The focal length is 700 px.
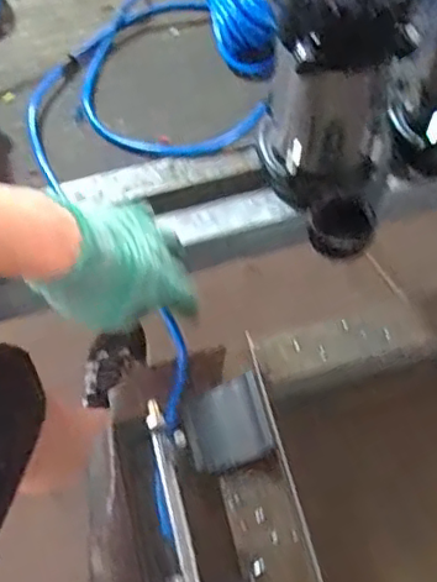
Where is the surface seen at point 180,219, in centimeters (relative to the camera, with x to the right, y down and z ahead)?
(-3.5, -6.6, 64.7)

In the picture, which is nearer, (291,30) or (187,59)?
(291,30)

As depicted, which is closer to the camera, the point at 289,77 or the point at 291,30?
the point at 291,30

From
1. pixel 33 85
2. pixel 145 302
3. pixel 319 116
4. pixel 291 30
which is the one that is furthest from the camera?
pixel 33 85

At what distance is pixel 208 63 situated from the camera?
72.5 cm

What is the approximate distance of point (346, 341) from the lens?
598 mm

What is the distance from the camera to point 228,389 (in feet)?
1.865

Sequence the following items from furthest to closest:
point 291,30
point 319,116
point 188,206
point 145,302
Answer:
point 188,206 → point 319,116 → point 145,302 → point 291,30

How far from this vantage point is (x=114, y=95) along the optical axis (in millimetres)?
715

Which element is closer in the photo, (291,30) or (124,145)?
(291,30)

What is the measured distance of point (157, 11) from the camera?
0.761m

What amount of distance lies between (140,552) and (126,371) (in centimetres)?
14.5

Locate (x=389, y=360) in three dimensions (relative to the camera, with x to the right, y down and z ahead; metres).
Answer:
(0.143, 0.057, 0.604)

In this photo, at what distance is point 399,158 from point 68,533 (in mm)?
875

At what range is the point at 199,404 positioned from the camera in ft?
1.858

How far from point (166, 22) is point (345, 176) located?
0.297 metres

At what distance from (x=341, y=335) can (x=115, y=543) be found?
9.48 inches

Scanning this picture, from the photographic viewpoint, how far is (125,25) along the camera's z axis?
2.489ft

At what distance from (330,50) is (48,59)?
394 millimetres

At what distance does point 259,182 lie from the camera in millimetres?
660

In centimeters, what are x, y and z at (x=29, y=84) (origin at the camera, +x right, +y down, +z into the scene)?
(-20.2, -21.9, 72.7)

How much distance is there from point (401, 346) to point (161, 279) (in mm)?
216

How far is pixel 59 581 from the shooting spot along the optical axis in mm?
1208
